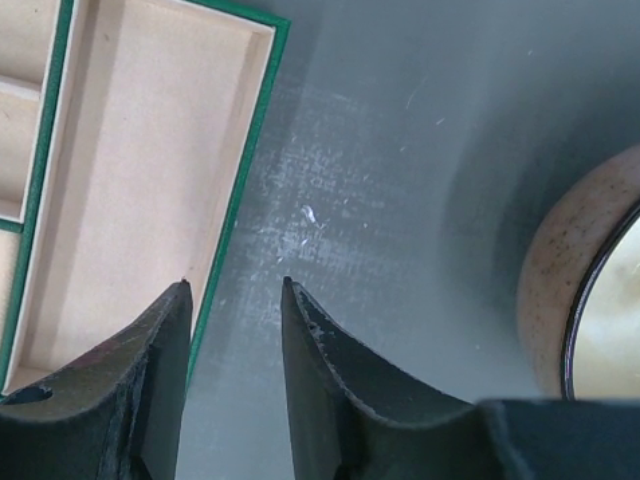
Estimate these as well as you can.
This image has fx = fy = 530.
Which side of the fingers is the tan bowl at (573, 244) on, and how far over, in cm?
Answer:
Maybe 10 cm right.
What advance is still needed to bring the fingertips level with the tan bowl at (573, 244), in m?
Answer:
Roughly 0.02 m ahead of the tips.
